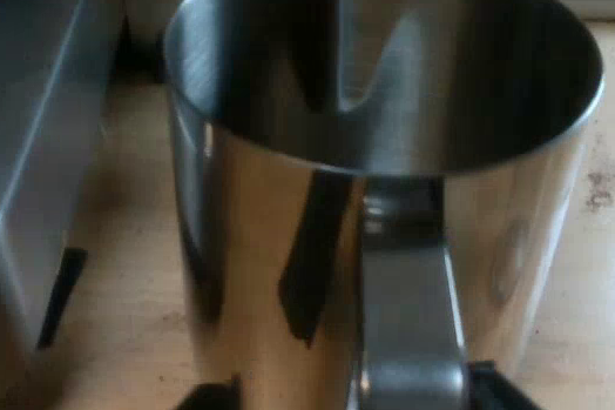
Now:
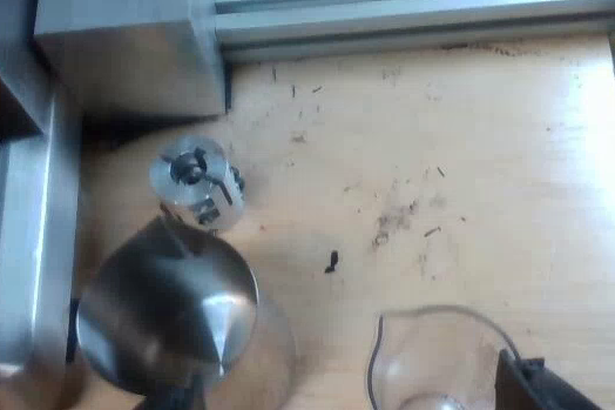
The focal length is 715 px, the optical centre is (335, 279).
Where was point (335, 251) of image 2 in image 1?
hidden
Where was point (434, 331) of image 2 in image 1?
out of view
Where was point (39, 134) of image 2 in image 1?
out of view
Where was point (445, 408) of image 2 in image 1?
out of view
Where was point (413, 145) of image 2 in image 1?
[611, 102]
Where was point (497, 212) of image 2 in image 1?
out of view
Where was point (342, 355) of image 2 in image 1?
[582, 353]
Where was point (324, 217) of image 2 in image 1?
hidden
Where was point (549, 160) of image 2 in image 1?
out of view
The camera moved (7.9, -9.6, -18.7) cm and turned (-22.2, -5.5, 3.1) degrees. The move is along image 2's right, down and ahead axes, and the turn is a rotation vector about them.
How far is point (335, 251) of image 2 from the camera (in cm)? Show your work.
Same point in image 1: hidden, so can't triangulate
Depth ≈ 38.7 cm
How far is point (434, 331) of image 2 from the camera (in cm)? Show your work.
Same point in image 1: out of view, so can't triangulate
Depth ≈ 36.6 cm
